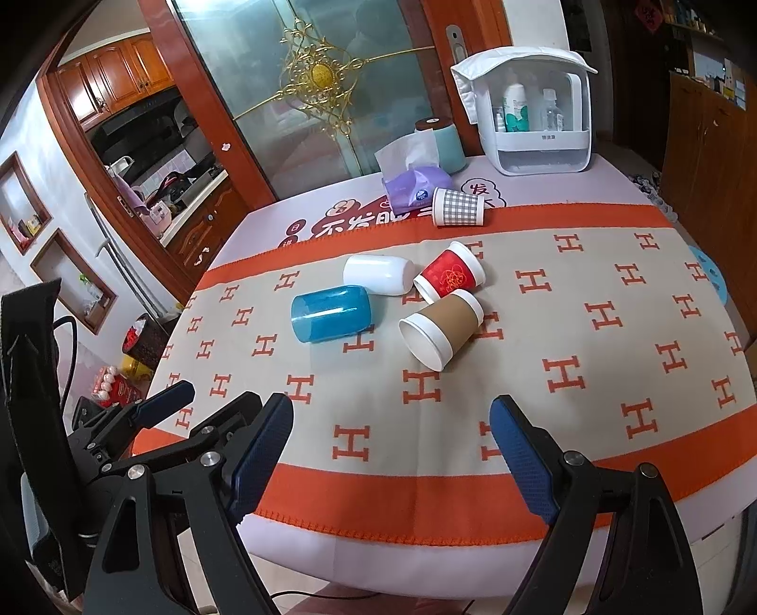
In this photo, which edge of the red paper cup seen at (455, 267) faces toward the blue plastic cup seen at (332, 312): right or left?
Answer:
left
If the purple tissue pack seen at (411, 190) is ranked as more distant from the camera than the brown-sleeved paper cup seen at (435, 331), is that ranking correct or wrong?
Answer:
correct
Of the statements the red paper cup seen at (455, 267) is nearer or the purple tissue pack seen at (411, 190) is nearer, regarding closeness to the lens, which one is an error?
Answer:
the purple tissue pack is nearer
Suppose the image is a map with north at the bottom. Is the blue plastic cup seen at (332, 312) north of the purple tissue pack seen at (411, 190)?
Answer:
yes
